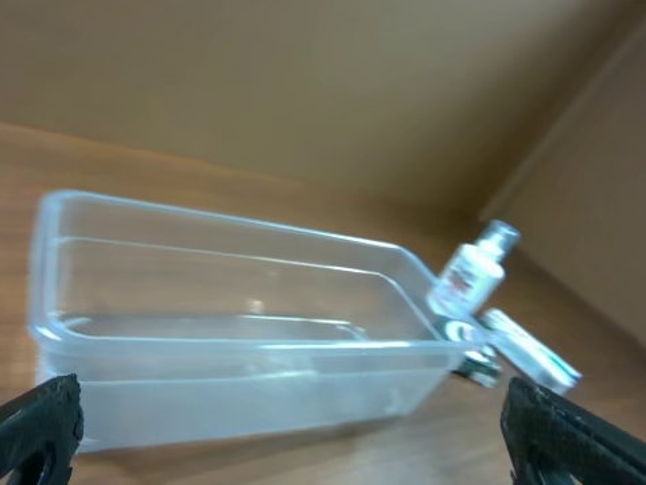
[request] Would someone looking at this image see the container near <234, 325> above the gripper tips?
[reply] yes
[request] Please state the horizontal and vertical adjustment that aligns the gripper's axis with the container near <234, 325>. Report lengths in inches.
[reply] left 2.1 inches; down 6.3 inches
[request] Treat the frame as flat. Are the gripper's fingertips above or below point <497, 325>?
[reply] below
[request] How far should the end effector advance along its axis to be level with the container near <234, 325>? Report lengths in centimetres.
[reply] roughly 24.2 centimetres
